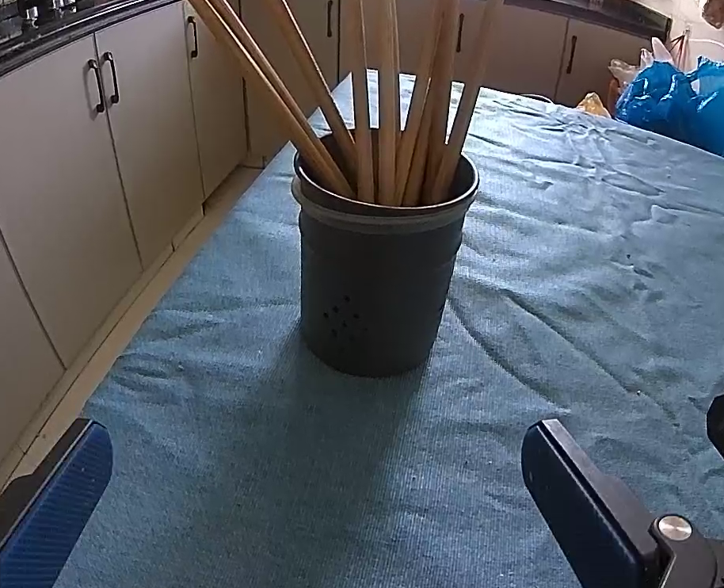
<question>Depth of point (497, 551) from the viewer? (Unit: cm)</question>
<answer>Close to 18.0 cm.</answer>
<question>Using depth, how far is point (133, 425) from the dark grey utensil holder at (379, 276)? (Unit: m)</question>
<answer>Just about 0.136 m.</answer>
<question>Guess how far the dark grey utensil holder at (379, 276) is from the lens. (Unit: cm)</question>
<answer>Roughly 20.4 cm from the viewpoint.</answer>
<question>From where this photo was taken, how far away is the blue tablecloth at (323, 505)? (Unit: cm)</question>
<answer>Roughly 19.2 cm.</answer>
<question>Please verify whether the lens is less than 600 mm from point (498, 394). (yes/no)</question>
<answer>yes</answer>
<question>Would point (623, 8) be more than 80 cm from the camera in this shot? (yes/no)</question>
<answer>yes</answer>
